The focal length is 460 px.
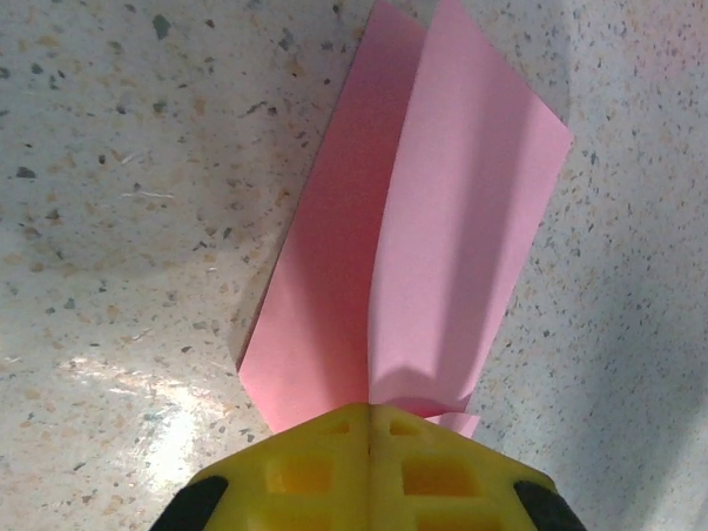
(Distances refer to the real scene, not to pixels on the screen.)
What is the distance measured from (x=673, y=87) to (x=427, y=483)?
7.88 inches

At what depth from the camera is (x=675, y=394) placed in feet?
0.944

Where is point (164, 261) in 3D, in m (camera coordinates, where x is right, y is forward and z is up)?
(-0.045, 0.109, 0.001)

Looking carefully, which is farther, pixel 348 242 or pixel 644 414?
pixel 644 414

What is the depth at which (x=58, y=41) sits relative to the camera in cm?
8.7

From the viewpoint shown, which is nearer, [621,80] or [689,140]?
[621,80]

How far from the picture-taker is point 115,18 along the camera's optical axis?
9.0 cm

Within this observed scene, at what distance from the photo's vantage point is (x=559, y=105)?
0.517 feet

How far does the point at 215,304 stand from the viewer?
11.8cm

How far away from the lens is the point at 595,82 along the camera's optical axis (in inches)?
6.42

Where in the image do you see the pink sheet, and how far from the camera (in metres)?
[422,228], 0.134 metres

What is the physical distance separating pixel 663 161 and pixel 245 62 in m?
0.190

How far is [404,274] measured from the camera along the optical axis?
135mm

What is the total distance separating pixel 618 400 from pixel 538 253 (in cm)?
13.2

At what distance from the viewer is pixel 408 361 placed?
0.486 feet

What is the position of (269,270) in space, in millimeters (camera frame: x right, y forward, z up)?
(-23, 123, -1)

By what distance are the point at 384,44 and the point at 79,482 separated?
0.446 feet

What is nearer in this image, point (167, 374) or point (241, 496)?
point (241, 496)
